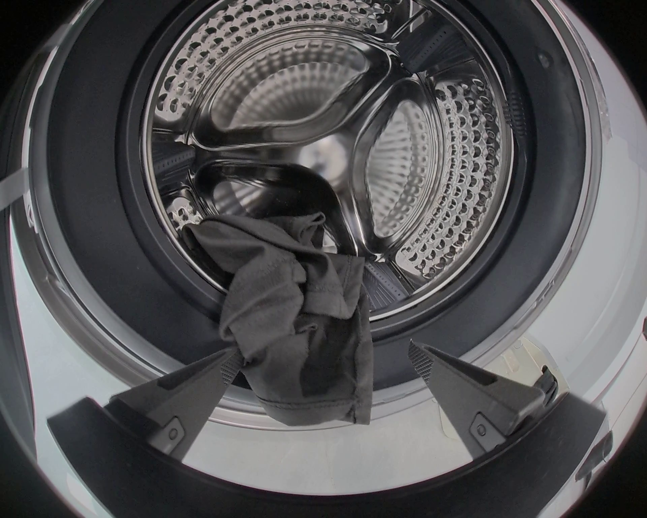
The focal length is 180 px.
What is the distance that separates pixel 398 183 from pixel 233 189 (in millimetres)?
331

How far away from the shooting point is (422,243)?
34.4 centimetres

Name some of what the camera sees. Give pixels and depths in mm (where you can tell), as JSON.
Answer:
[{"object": "crumpled dark grey fabric garment", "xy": [296, 324]}, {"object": "perforated steel drum", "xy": [324, 121], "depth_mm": 236}, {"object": "dark rubber door seal", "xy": [87, 201]}]

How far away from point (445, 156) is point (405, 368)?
1.275 feet

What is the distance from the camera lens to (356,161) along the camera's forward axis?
27.5 centimetres

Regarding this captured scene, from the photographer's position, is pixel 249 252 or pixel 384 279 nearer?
pixel 249 252

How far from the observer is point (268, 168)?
274 mm

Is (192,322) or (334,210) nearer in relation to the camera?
(192,322)

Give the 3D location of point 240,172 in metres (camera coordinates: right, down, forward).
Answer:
(-0.149, -0.156, 0.280)

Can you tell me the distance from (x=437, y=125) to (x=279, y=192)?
35.2 centimetres

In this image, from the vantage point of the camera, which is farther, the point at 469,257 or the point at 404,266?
the point at 404,266

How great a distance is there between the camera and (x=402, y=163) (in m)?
0.313

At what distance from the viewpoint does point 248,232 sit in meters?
0.125

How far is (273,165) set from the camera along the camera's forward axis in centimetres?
26.9

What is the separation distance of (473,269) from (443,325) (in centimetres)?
6.4

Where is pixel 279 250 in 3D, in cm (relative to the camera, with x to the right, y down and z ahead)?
(-3.0, -0.5, 11.7)

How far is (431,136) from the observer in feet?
0.933

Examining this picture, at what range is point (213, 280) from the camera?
12.6 cm
